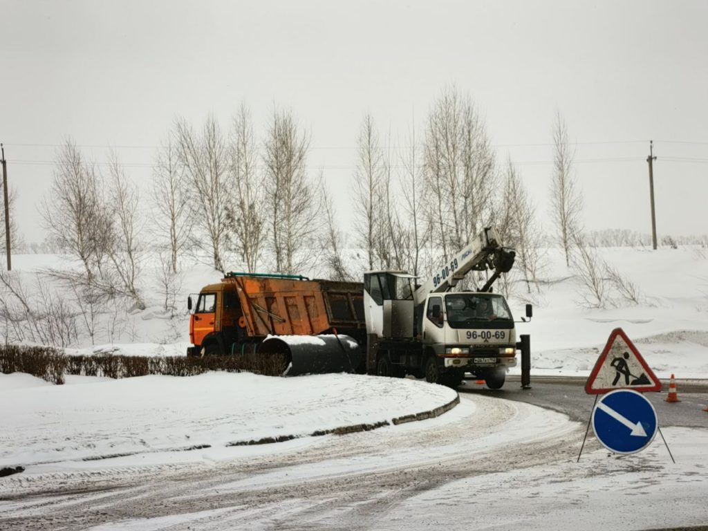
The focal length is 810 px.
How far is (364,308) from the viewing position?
23266 millimetres

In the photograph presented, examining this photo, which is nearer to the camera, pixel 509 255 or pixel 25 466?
pixel 25 466

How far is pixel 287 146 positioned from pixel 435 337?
3392cm

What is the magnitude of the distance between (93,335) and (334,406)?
38.7 meters

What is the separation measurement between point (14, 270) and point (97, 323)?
13.4 m

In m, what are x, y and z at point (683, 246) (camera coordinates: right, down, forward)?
(24.62, -1.42, 60.66)

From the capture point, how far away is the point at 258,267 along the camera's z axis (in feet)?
187

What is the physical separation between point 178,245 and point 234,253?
5.77m

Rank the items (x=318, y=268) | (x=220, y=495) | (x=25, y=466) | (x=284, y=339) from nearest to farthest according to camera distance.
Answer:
1. (x=220, y=495)
2. (x=25, y=466)
3. (x=284, y=339)
4. (x=318, y=268)

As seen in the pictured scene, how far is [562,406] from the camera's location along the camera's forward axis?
15.8m

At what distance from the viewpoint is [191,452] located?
1054 centimetres

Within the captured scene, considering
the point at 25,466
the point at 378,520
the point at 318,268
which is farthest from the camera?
the point at 318,268

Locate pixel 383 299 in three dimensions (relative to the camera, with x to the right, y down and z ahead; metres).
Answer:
(0.82, 0.93, 22.55)

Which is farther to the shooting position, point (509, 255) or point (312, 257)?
point (312, 257)

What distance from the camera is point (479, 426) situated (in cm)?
1305

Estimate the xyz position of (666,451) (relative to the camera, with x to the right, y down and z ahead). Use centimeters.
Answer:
(377, 225, 980)

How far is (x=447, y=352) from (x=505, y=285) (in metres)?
32.3

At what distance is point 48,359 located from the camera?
20.3 m

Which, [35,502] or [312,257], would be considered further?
[312,257]

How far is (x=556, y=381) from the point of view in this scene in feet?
73.6

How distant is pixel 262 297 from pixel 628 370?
54.0 feet

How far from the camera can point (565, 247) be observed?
59.3 metres

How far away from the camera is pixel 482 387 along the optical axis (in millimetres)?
22172
